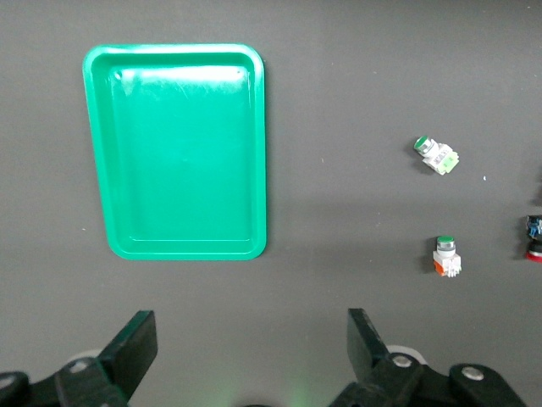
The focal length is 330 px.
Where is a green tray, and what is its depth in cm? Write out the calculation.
Pixel: (174, 153)
Edges: (173, 44), (176, 259)
Size in pixels = √((176 - 173)² + (259 - 44)²) = 215 px
Actual size ≈ 33.2 cm
Distance from the camera = focal length × actual size / size in pixels = 330 × 33.2 / 215 = 51.0 cm
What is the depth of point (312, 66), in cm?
49.2
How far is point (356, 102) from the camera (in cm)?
50.5
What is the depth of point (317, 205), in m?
0.550
